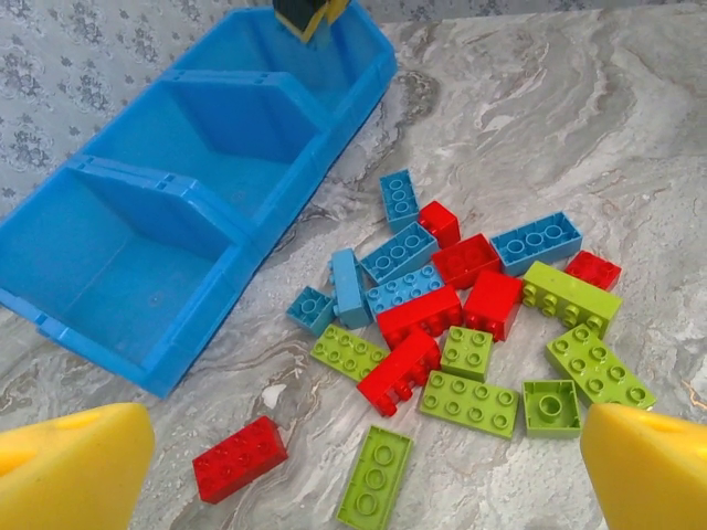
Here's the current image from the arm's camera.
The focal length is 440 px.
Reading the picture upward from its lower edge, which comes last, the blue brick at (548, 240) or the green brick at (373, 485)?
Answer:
the blue brick
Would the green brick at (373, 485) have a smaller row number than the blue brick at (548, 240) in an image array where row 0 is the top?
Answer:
no
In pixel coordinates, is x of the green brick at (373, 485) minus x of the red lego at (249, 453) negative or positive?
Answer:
positive
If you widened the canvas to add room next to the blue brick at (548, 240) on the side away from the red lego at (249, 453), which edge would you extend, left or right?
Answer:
right
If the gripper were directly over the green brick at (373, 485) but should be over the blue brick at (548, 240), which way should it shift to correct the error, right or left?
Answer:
right
